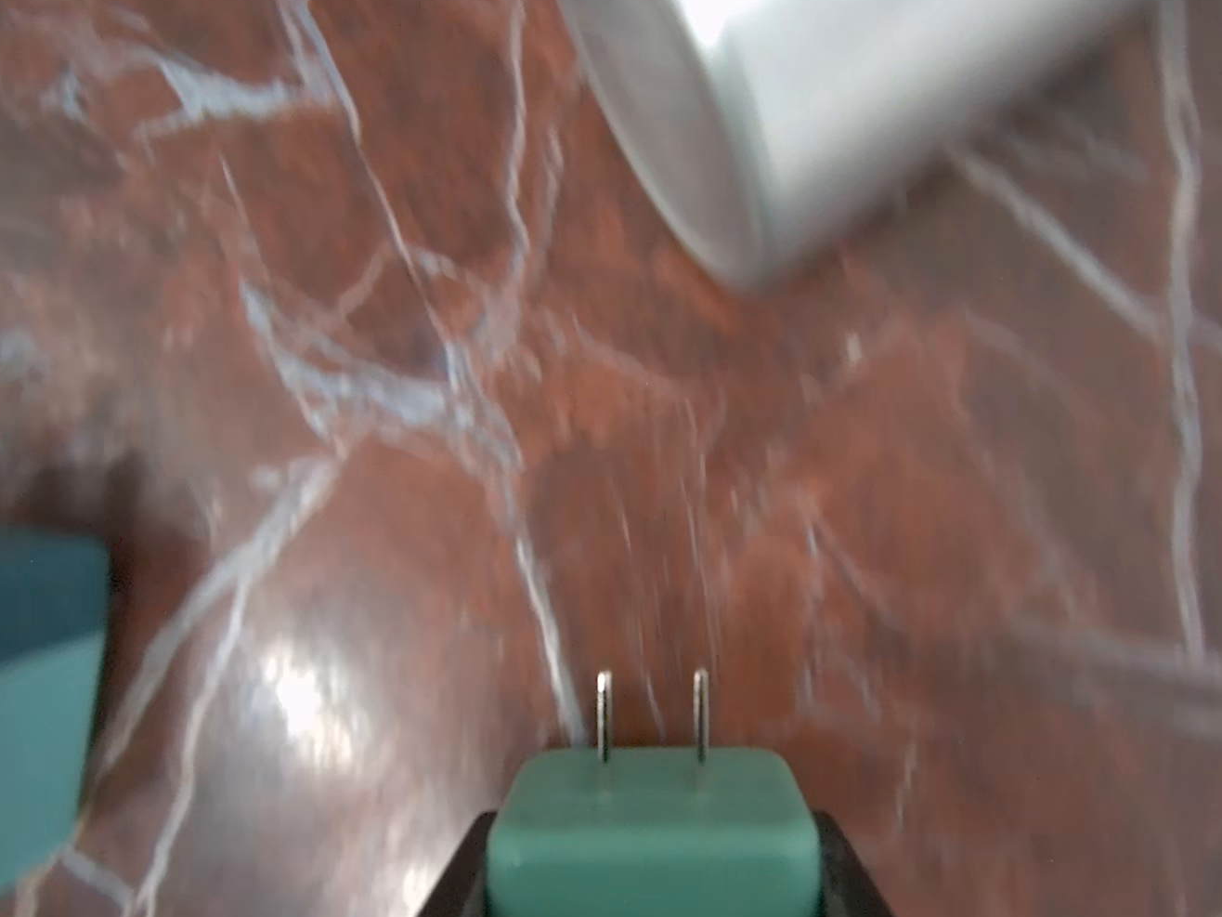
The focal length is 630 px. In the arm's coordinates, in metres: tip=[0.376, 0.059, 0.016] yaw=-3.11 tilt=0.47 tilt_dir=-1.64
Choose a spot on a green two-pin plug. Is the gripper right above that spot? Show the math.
Green two-pin plug: pixel (651, 869)
Spot straight below the gripper: (660, 858)
Offset right in the image ≈ -0.003 m
Offset up in the image ≈ 0.009 m
Image right, in the arm's axes = (cos(yaw), sin(yaw)) = (cos(-3.11), sin(-3.11)) = (-1.000, -0.032)
Image up, in the arm's axes = (-sin(yaw), cos(yaw)) = (0.032, -1.000)
Move = offset right * image right + offset up * image up = -0.003 * (-1.000, -0.032) + 0.009 * (0.032, -1.000) = (0.003, -0.009) m
Target = tip + move = (0.376, 0.059) + (0.003, -0.009) = (0.379, 0.050) m
Distance to move = sqrt(0.003^2 + (-0.009)^2) = 0.009 m
Lined up (within 0.02 m)? 0.009 < 0.02, so yes
